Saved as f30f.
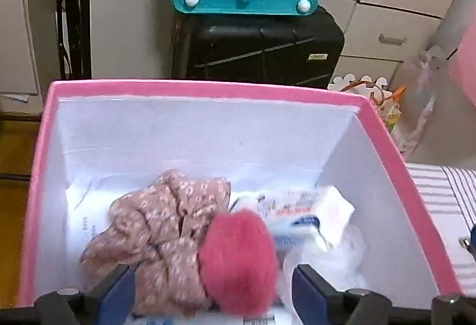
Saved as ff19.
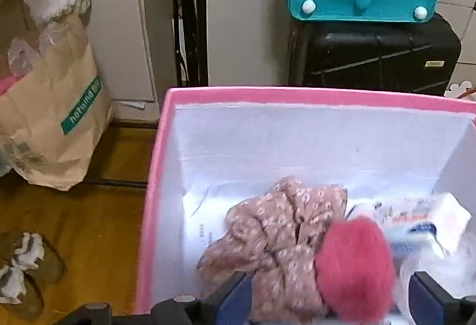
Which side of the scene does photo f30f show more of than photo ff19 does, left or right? right
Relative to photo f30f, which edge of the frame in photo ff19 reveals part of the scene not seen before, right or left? left
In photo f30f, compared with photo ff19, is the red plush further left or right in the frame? left
